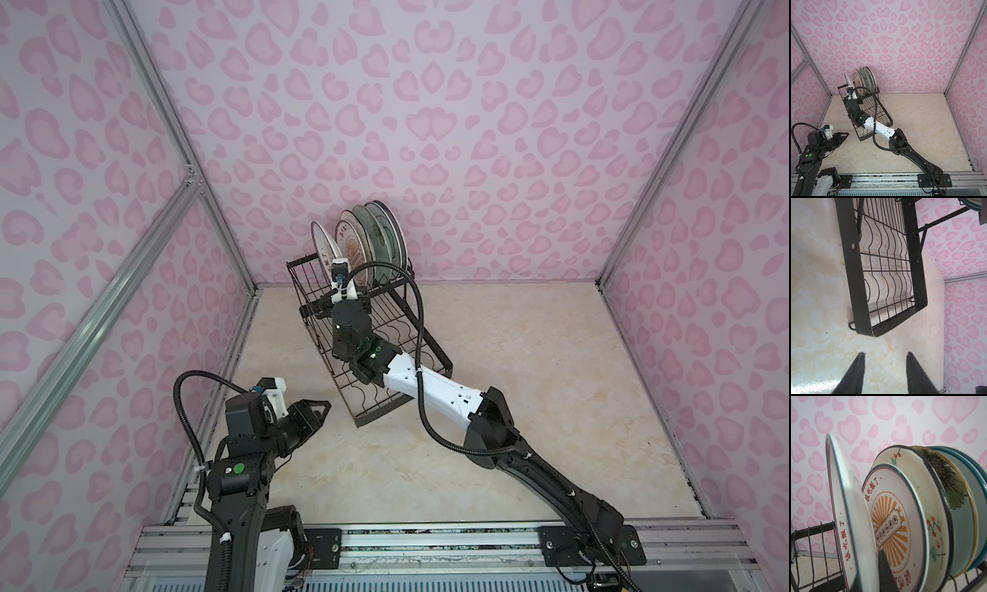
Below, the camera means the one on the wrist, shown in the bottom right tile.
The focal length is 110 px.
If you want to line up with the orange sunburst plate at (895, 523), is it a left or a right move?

right

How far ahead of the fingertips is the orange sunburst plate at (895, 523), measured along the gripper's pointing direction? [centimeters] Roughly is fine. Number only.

5

